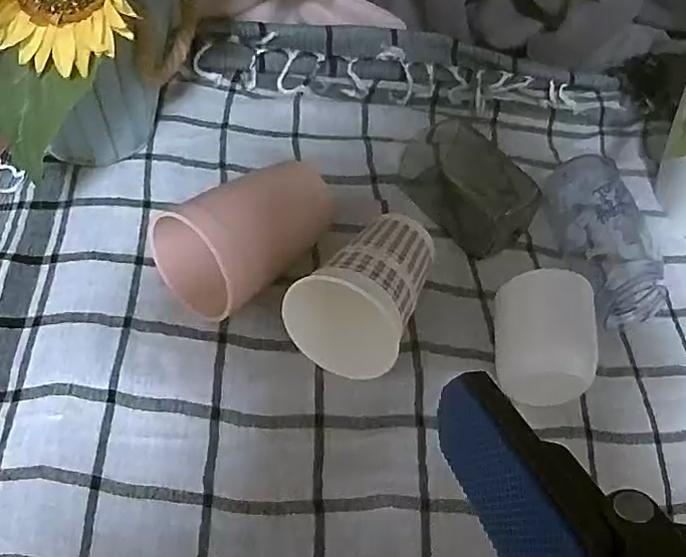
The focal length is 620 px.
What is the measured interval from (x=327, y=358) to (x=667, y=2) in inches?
20.83

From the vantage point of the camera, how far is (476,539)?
0.323 m

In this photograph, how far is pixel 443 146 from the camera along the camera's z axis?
0.478 metres

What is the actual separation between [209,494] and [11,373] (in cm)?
14.0

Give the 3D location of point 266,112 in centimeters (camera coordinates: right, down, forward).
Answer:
(-6.4, -14.4, 52.2)

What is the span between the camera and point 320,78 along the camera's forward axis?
54.7 centimetres

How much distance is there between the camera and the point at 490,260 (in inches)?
17.93

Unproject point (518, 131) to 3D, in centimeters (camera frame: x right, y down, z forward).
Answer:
(17.1, -13.1, 55.9)

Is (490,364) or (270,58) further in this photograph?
(270,58)

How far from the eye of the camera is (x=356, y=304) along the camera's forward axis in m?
0.337

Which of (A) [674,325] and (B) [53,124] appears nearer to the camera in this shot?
(B) [53,124]

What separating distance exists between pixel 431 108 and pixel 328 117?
0.101 meters

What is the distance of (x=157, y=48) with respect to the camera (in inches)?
15.34

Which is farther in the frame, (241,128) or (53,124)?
(241,128)

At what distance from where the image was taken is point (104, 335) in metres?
0.357

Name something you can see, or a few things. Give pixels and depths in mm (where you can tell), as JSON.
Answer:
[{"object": "white frosted cup", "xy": [546, 336], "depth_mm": 351}, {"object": "dark glass", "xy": [469, 184]}, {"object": "checked paper cup", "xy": [364, 304], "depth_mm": 333}, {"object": "blue vase", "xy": [92, 113]}, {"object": "clear printed cup", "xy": [605, 239]}, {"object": "pink cup", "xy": [243, 234], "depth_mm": 349}]

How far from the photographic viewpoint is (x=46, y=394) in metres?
0.325

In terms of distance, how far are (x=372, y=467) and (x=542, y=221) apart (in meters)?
0.258
